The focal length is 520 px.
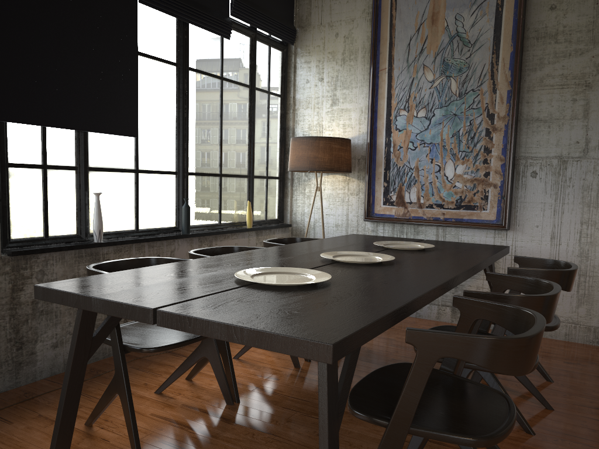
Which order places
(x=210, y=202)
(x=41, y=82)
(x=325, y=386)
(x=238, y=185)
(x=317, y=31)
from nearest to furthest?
(x=325, y=386), (x=41, y=82), (x=210, y=202), (x=238, y=185), (x=317, y=31)

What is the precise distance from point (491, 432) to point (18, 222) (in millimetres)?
3404

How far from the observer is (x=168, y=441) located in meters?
3.03

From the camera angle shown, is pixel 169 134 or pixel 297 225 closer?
pixel 169 134

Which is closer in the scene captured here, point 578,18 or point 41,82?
point 41,82

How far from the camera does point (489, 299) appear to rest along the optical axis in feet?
8.83

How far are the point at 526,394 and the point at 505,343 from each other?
92.9 inches

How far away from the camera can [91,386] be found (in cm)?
381

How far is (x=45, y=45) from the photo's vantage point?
3.75 meters

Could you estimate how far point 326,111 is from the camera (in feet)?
21.3

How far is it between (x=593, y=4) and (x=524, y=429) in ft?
13.4

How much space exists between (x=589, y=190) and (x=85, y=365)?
15.7 ft

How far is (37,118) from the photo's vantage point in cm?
374

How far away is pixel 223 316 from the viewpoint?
6.58 ft

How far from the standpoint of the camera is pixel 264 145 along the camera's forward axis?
6.37 m

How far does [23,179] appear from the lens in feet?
12.4

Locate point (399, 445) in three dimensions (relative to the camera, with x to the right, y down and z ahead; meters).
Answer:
(0.39, 0.79, 2.00)

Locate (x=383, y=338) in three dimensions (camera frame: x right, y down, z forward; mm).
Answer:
(845, 982, 5217)

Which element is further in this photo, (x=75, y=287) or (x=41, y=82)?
(x=41, y=82)

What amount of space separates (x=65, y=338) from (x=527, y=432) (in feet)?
11.1

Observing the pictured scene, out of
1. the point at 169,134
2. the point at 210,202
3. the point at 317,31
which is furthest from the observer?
the point at 317,31

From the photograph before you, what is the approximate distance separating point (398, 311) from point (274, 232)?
4385 mm

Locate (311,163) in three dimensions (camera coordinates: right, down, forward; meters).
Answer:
(0.13, -0.87, 5.79)
